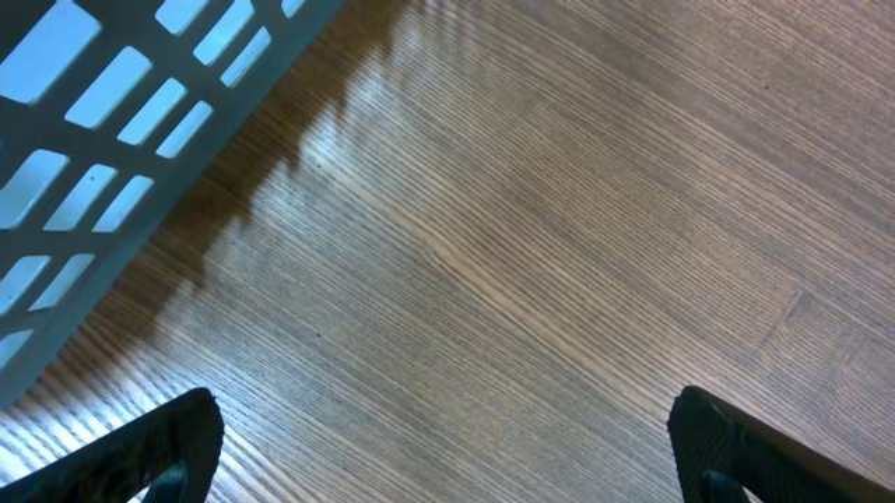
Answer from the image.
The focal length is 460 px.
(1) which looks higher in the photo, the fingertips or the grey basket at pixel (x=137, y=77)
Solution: the grey basket at pixel (x=137, y=77)
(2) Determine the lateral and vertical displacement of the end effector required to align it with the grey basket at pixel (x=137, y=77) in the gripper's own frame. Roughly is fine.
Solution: 10 centimetres to the left, 6 centimetres up
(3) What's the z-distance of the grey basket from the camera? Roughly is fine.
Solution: 14 centimetres
